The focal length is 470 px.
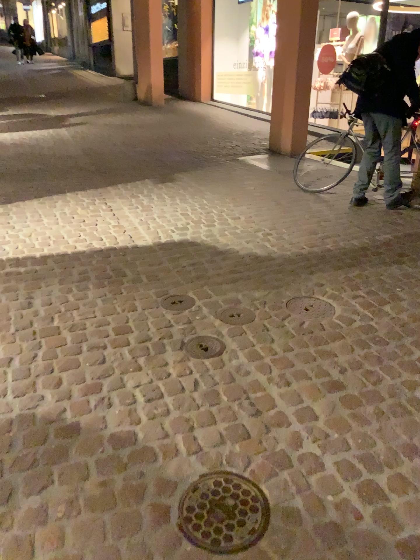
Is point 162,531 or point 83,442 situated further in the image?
point 83,442

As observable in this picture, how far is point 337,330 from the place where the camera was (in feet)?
7.96

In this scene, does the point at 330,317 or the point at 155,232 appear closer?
the point at 330,317

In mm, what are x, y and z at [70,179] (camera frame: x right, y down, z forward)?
(-1425, -968, 4766)

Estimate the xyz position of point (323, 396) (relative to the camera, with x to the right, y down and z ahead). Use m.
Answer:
(0.48, 0.51, 1.96)

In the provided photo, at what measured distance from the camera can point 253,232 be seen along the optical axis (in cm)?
369

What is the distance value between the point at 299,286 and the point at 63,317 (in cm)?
140

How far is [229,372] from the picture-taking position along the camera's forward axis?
209 cm

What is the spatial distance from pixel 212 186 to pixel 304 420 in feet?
10.7

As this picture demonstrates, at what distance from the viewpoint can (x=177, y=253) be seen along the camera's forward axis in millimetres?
3279

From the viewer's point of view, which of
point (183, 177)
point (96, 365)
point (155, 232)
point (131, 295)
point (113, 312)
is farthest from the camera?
point (183, 177)

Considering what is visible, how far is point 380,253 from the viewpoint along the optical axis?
334 cm

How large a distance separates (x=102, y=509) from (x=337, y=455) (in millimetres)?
827

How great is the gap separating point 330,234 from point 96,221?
1.89m

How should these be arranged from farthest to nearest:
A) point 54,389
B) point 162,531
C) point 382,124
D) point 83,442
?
point 382,124
point 54,389
point 83,442
point 162,531

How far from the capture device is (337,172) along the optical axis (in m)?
4.81

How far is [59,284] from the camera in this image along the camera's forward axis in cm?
279

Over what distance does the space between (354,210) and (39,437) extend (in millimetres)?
3407

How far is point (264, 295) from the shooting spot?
9.05 feet

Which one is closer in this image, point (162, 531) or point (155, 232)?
point (162, 531)

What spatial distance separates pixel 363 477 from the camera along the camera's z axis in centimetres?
160

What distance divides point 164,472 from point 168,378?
1.66 feet

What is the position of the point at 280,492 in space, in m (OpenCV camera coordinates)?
(0.23, 0.72, 1.53)
